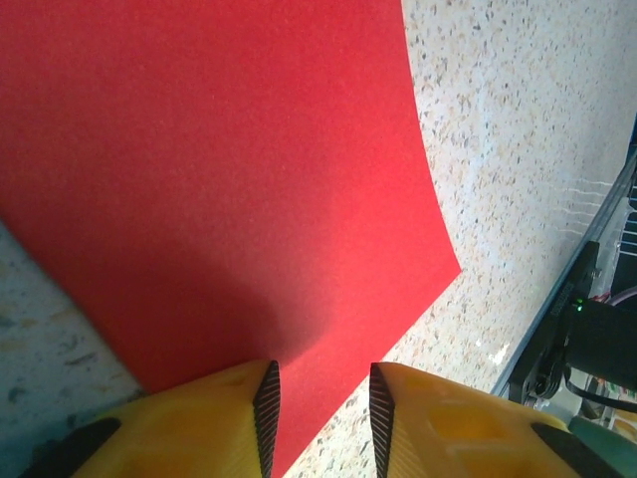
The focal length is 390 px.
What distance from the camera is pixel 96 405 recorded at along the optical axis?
2.64 inches

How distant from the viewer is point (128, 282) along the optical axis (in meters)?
0.07

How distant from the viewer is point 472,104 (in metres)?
0.14

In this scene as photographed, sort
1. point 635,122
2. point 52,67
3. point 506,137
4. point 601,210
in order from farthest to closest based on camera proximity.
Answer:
1. point 635,122
2. point 601,210
3. point 506,137
4. point 52,67

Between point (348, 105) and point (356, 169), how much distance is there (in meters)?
0.02

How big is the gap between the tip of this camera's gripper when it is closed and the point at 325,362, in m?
0.02

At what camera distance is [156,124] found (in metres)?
0.06

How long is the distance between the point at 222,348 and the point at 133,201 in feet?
0.12

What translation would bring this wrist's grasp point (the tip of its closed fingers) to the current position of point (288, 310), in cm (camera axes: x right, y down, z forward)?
(-0.9, -1.6, 0.3)

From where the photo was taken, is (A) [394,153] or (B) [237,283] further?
(A) [394,153]

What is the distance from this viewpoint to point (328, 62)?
0.284 ft

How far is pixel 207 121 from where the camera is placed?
0.07 m

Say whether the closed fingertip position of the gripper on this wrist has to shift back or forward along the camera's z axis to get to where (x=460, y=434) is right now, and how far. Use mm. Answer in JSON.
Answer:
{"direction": "back", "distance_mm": 22}

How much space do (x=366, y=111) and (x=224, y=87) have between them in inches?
1.66

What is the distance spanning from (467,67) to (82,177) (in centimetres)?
12.4

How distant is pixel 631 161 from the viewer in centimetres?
48.2

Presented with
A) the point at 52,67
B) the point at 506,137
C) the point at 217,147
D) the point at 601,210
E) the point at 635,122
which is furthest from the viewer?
the point at 635,122

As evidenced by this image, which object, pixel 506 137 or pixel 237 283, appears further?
pixel 506 137

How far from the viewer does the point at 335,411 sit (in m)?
0.12

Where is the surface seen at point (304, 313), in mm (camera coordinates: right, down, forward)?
(-4, 19, 101)

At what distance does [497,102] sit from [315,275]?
112 mm

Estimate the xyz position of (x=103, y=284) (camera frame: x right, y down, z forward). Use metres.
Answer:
(-0.035, 0.007, 0.063)

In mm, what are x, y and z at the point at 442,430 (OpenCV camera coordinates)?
(23, 35, 70)

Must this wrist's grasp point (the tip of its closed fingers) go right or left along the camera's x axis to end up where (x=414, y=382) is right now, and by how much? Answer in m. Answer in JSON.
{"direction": "right", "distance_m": 0.018}

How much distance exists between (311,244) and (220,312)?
0.03m

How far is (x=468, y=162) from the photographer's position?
14.9cm

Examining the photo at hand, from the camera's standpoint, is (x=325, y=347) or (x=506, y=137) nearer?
(x=325, y=347)
